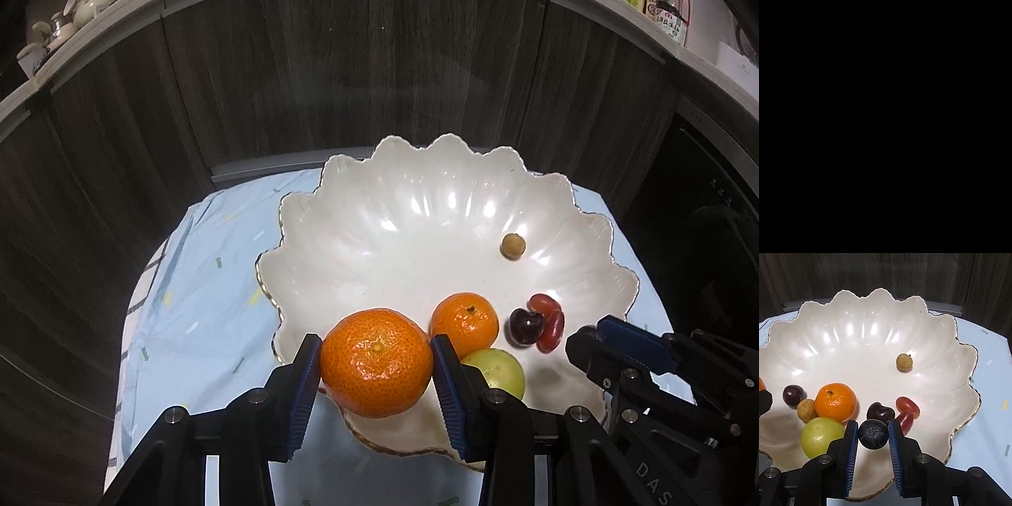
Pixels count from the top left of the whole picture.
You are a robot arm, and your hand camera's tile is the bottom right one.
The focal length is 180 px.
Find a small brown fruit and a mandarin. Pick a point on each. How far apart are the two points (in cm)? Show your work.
Small brown fruit: pixel (806, 409), depth ≈ 19.4 cm
Mandarin: pixel (835, 401), depth ≈ 18.3 cm
Difference in the image plane ≈ 3.9 cm
Depth difference = 19.4 − 18.3 = 1.1 cm
Total distance = √(difference in the image plane² + depth difference²) = √(3.9² + 1.1²) = 4.1 cm
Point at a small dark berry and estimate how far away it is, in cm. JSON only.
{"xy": [873, 434], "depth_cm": 11.2}
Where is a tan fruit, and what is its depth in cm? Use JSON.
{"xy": [904, 362], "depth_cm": 23.3}
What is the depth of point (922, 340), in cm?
24.2
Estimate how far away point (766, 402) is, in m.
0.13
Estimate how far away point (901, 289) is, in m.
0.44
